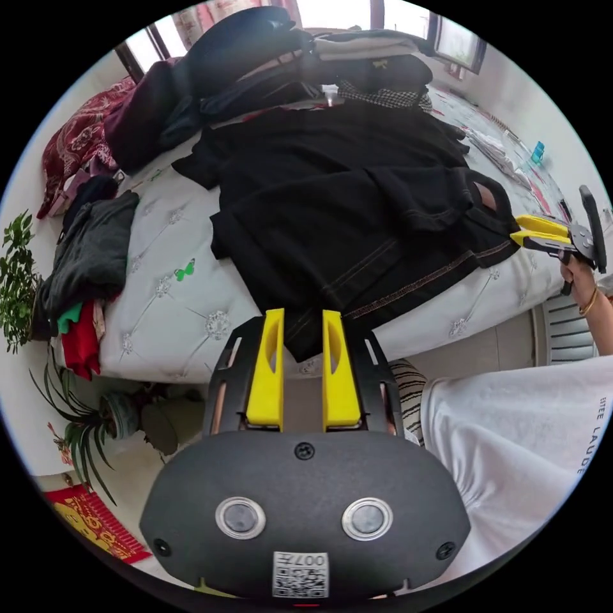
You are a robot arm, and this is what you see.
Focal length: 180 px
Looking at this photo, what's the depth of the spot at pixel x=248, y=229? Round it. 18 centimetres
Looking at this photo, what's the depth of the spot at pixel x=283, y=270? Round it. 17 centimetres
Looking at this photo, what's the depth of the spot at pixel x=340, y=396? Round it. 7 centimetres
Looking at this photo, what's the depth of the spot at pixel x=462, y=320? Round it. 17 centimetres
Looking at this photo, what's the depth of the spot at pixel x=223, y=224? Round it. 18 centimetres
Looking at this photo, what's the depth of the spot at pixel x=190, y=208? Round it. 22 centimetres
